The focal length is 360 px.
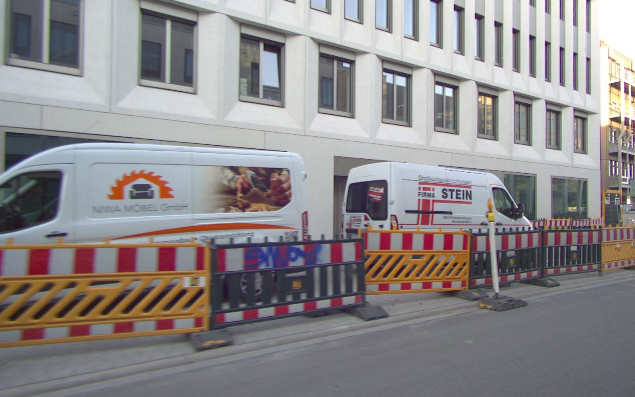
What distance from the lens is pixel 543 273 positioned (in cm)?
782

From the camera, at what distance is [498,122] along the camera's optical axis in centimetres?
1614

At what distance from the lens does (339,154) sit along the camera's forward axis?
11864 mm

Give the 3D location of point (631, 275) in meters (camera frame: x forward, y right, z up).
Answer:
(7.83, 6.81, -1.61)

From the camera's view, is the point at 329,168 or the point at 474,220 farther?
the point at 329,168

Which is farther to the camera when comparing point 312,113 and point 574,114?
point 574,114

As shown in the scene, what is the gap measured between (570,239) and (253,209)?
263 inches

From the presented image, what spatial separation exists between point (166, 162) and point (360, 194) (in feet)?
9.52

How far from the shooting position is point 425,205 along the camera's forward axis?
7.88 m

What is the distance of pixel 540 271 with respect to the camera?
283 inches

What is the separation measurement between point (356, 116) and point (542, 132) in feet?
36.4

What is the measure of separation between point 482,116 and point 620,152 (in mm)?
43901

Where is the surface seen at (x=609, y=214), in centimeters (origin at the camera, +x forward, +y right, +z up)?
(2385, 1929, -100)

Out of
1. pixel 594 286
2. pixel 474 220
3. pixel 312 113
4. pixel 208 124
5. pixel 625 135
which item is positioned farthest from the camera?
pixel 625 135

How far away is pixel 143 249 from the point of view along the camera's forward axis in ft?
13.0

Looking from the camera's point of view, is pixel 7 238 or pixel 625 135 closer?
pixel 7 238

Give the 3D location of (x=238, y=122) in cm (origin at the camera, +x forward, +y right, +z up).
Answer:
(1019, -221, 206)

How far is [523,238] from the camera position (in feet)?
22.6

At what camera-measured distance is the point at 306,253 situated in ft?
15.4

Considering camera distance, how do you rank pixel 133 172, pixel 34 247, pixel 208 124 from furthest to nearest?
pixel 208 124, pixel 133 172, pixel 34 247

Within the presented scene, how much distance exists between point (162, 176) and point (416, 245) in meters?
4.02

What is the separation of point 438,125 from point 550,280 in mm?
8659

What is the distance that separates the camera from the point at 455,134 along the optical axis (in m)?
14.8
